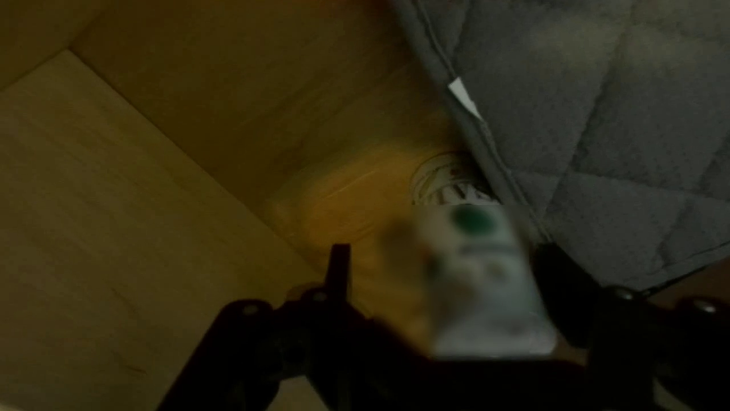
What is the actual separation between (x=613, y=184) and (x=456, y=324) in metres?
0.086

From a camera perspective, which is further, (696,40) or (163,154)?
(163,154)

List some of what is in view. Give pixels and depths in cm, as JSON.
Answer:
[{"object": "grey quilted cloth", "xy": [593, 115], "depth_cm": 14.5}]

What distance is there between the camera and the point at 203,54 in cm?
15.6

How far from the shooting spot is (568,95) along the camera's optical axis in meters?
0.142

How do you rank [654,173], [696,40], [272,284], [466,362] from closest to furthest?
[466,362]
[696,40]
[654,173]
[272,284]

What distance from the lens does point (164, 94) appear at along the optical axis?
169mm

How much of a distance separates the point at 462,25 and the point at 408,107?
0.142ft

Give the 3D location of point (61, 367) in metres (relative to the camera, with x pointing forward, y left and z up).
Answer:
(0.112, 0.082, -0.043)

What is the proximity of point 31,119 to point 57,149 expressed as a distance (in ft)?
0.037

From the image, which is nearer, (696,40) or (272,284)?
(696,40)

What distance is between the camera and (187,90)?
6.58 inches

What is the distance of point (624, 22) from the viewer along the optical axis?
0.131 metres

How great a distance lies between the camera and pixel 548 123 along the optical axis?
14.7 cm

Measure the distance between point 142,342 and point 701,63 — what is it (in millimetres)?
201

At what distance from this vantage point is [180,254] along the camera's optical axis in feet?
0.538

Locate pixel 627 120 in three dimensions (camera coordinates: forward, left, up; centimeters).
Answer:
(14.6, -9.1, 3.0)

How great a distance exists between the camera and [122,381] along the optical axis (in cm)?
12.4
